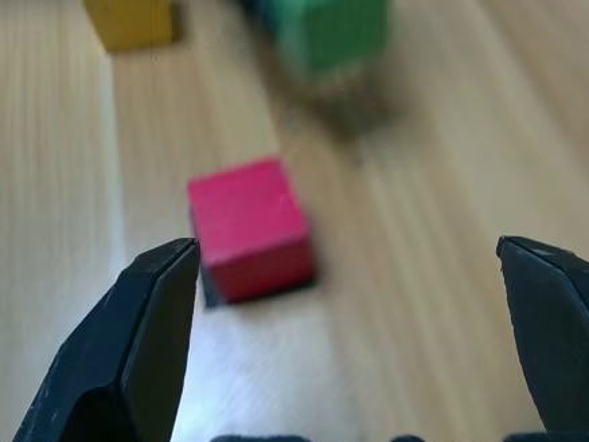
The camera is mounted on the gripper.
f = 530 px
What's the distance from my viewpoint to the surface at column 535, row 16 in centimetres?
=> 30.9 cm
Need depth of the surface at column 257, row 411 from the camera. [centimetres]
=> 19.9 cm
which is deeper the surface at column 522, row 137 or the surface at column 410, row 31
=> The surface at column 410, row 31
